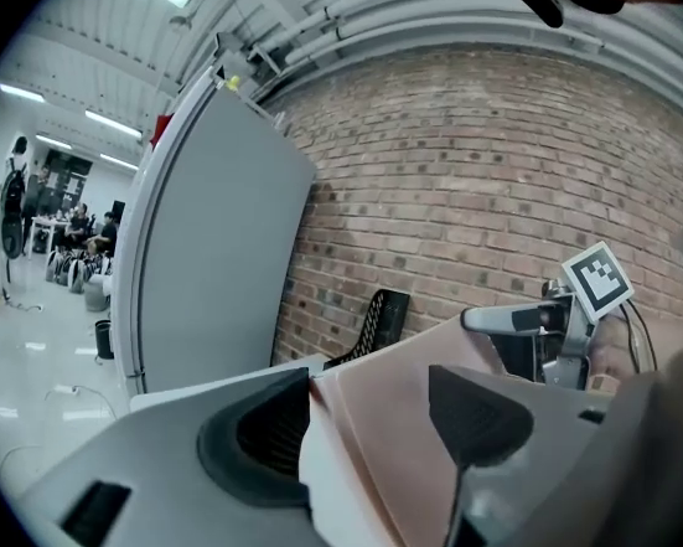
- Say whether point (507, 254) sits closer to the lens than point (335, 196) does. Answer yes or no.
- yes
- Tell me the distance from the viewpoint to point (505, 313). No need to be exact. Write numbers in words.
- six inches
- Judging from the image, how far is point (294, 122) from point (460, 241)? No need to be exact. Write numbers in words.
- fifty-one inches
